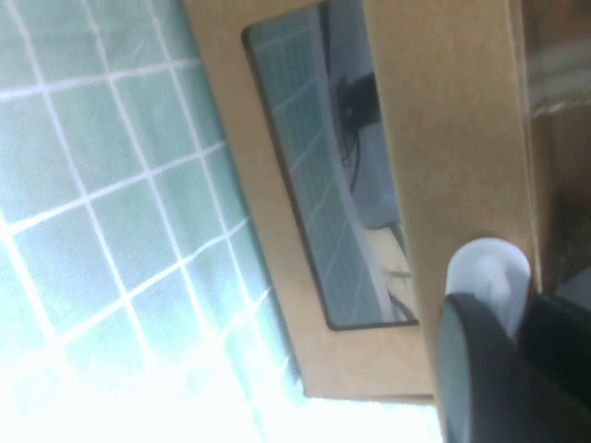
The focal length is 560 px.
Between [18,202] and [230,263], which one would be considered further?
[230,263]

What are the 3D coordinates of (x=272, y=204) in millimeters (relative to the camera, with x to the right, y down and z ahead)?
(-9, -13, 318)

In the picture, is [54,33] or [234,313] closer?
[54,33]

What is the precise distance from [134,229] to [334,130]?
112 millimetres

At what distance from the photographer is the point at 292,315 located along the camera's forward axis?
1.100 ft

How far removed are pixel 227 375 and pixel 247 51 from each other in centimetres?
17.2

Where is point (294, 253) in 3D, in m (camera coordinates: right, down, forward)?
(0.003, 0.015, 0.322)

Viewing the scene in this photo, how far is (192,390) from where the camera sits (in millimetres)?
276

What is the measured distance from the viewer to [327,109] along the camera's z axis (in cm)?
28.6

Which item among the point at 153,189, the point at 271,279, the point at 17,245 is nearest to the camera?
the point at 17,245

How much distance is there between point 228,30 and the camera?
29.1 cm

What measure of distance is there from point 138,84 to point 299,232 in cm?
11.6

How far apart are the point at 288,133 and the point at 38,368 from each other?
0.166 metres

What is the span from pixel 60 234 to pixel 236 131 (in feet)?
0.398

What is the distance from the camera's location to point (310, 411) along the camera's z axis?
366 mm

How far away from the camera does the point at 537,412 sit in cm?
6.4

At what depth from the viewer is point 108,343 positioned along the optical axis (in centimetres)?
23.7

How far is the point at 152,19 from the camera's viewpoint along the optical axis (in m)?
0.280

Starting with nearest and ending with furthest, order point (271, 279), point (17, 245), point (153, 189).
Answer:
point (17, 245)
point (153, 189)
point (271, 279)

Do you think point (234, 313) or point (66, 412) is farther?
point (234, 313)

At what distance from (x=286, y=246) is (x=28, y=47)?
0.166 meters

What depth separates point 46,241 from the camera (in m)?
0.219

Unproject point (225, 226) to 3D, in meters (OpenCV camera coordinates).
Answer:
(-0.035, -0.001, 0.312)
